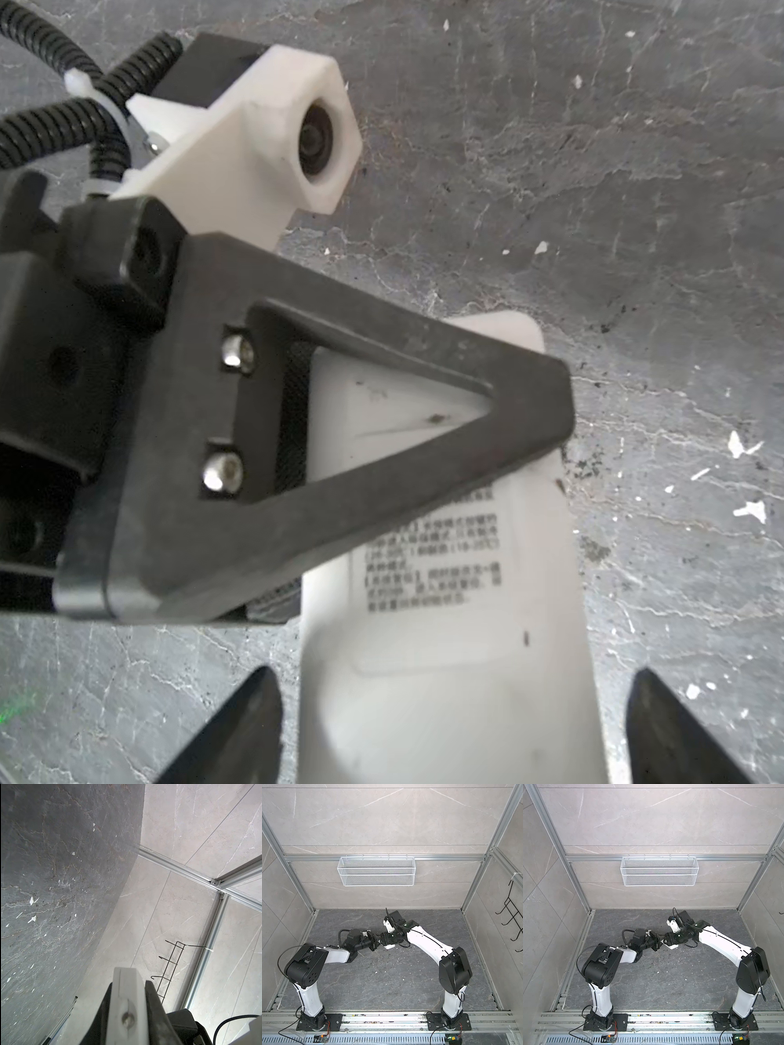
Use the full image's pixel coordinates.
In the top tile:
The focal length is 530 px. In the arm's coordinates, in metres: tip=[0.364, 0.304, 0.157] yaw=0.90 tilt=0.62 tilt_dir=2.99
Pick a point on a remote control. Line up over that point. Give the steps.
Remote control: pixel (443, 571)
Spot straight below the gripper: (450, 692)
Error right in the image ≈ -0.001 m
Error up in the image ≈ 0.020 m
Image right, in the arm's axes = (cos(yaw), sin(yaw)) = (cos(0.90), sin(0.90)) = (0.622, 0.783)
Image up, in the arm's axes = (-sin(yaw), cos(yaw)) = (-0.783, 0.622)
Move = error right × image right + error up × image up = -0.001 × (0.622, 0.783) + 0.020 × (-0.783, 0.622) = (-0.016, 0.012) m
Target = tip + move = (0.364, 0.304) + (-0.016, 0.012) = (0.348, 0.316) m
Length of the move = √((-0.016)² + 0.012²) = 0.02000 m
Lined up before moving (within 0.02 m)? 0.02000 ≥ 0.02, so no
